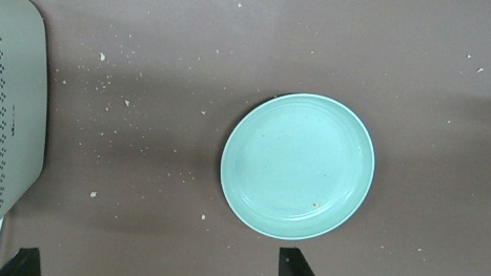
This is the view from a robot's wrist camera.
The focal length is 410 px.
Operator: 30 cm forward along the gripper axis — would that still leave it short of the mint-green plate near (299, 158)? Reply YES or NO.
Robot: YES.
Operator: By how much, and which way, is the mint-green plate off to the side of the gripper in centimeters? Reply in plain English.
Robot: 15.8 cm to the right or so.
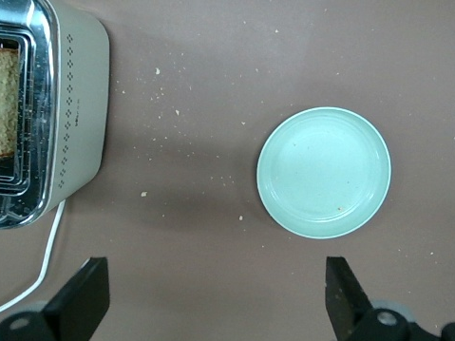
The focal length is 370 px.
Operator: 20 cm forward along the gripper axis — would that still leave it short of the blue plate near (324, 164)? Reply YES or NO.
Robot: YES.
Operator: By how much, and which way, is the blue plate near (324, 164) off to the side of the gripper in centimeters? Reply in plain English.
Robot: 13.4 cm to the right or so.
